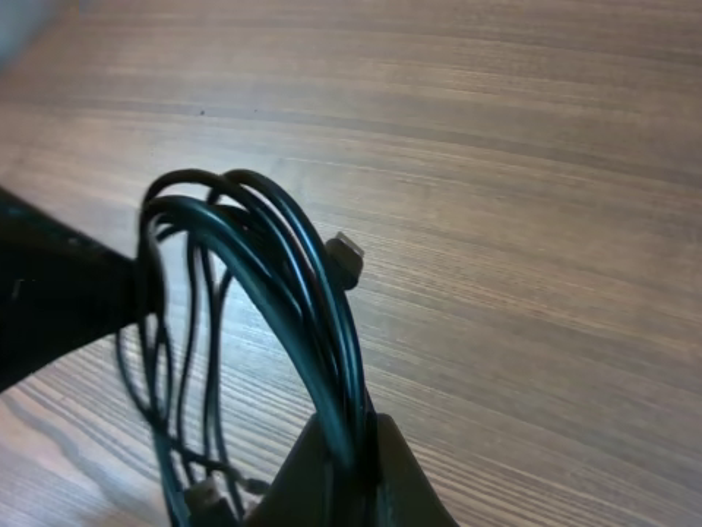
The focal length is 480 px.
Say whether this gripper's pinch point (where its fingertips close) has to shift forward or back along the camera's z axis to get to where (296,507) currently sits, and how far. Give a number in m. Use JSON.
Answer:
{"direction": "back", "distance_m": 0.036}

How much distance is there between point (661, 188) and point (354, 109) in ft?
1.009

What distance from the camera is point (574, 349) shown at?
37.8 cm

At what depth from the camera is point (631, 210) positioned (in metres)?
0.407

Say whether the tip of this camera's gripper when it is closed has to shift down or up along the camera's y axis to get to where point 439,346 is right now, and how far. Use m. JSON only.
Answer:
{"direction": "down", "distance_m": 0.036}

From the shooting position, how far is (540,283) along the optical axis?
15.88 inches

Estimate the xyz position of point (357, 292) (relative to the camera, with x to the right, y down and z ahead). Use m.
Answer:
(0.006, 0.026, 0.440)

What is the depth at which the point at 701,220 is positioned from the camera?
0.390 meters

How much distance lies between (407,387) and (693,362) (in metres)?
0.219

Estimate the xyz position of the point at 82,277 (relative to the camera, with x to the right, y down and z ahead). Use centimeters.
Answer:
(-8.0, 0.4, 14.1)

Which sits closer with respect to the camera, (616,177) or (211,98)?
(616,177)

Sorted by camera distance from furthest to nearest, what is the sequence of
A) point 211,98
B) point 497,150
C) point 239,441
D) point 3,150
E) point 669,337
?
1. point 3,150
2. point 211,98
3. point 497,150
4. point 239,441
5. point 669,337

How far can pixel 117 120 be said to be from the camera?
605 mm

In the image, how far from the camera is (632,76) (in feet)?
1.488

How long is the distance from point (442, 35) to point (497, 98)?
0.361 feet

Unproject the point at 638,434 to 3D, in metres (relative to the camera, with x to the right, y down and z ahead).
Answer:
(0.213, 0.126, 0.346)

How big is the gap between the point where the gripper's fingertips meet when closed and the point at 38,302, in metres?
0.099

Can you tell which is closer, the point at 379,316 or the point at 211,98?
the point at 379,316

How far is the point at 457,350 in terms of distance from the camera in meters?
0.400

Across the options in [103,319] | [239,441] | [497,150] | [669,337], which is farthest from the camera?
[497,150]

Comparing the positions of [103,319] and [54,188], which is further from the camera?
[54,188]

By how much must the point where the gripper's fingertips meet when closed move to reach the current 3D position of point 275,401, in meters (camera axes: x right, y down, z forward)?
(-0.067, 0.088, 0.326)

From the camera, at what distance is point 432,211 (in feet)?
1.484

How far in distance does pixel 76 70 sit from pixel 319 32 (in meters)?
0.359

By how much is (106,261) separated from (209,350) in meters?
0.320

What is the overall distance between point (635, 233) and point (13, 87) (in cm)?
81.9

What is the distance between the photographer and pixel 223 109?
0.568m
